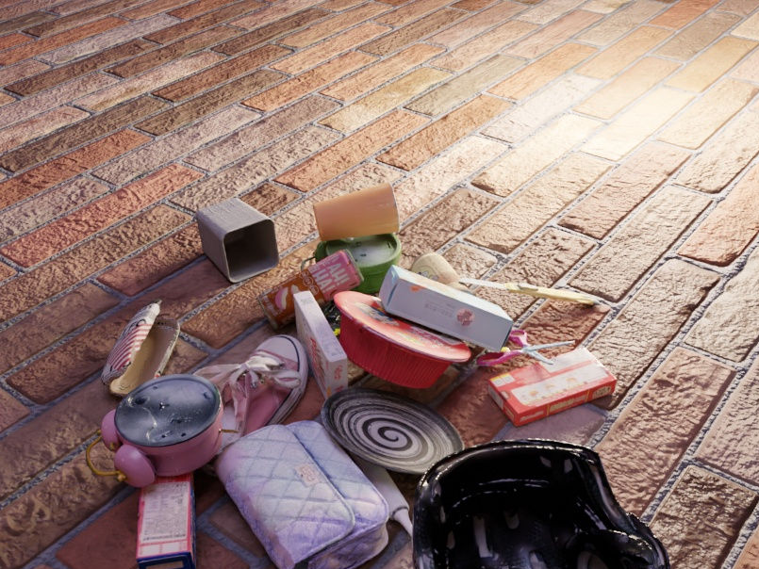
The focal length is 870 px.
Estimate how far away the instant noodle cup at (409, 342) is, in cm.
112.2
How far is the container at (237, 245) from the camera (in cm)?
136.5
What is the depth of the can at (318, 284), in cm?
124.0
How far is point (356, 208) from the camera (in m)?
1.281
